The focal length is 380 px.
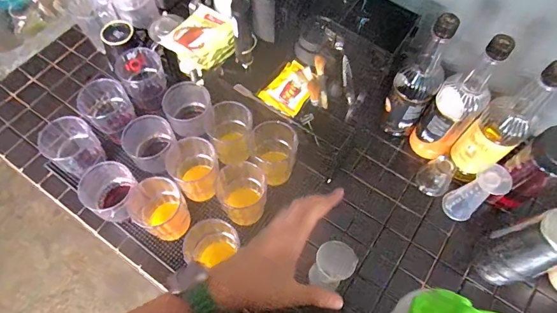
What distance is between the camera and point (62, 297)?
4.752 feet

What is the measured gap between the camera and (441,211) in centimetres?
68.7

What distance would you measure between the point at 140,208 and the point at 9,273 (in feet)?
4.249

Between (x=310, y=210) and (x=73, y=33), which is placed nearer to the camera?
(x=310, y=210)

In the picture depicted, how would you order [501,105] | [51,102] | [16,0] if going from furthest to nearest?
[16,0]
[51,102]
[501,105]

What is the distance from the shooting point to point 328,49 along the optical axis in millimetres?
704

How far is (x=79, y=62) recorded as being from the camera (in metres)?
0.846

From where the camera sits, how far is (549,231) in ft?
1.585

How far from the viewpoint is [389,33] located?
2.221 ft

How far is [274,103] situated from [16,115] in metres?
0.537

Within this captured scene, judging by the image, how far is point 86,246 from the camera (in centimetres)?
155.6

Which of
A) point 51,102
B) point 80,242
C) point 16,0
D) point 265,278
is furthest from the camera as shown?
point 80,242

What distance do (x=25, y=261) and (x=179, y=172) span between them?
1271 millimetres

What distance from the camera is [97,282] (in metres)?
1.543

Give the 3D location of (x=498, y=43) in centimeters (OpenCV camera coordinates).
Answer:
(29.1, -15.0, 50.3)

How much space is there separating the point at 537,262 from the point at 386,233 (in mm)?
223

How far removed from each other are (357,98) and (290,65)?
0.148 metres

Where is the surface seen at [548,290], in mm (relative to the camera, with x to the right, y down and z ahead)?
(473, 235, 665)

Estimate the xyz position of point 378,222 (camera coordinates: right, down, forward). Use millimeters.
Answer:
(179, 120, 683)

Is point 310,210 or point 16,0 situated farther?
point 16,0

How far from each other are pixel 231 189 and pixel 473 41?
19.27 inches

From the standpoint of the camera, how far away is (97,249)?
1553 mm

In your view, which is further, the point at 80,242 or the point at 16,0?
the point at 80,242
